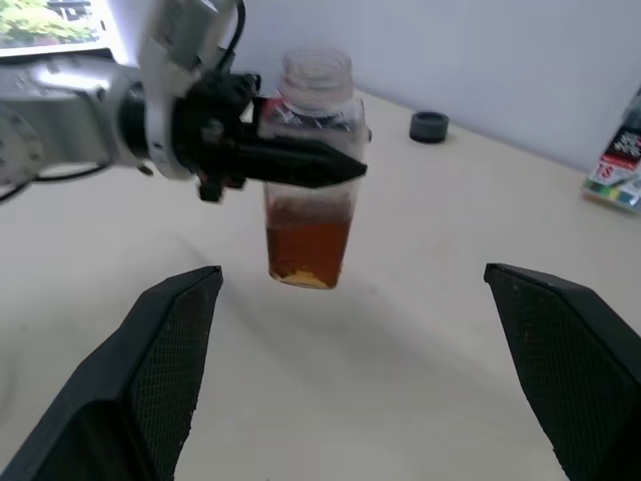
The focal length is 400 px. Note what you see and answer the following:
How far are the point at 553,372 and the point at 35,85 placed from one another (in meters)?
0.29

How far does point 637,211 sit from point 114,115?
1.962 feet

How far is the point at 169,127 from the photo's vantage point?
0.725ft

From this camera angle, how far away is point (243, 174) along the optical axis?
227 mm

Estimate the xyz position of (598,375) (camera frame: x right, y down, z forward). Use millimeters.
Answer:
(46, 22, 63)

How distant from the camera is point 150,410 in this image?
0.204ft

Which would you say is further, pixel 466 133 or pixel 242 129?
pixel 466 133

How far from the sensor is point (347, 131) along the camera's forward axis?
21.4 cm

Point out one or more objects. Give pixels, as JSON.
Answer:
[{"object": "drink", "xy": [305, 249]}]

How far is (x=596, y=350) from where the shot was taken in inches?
2.52

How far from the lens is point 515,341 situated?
0.09 m

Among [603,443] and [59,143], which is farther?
[59,143]

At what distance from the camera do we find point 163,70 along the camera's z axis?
0.592ft

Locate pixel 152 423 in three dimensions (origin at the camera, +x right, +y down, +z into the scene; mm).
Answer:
(-26, 29, 62)

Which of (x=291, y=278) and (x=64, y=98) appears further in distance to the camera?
(x=291, y=278)

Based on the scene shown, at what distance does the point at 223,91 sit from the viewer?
0.725 ft

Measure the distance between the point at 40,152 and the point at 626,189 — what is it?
0.60 m

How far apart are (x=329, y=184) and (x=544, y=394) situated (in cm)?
16.1
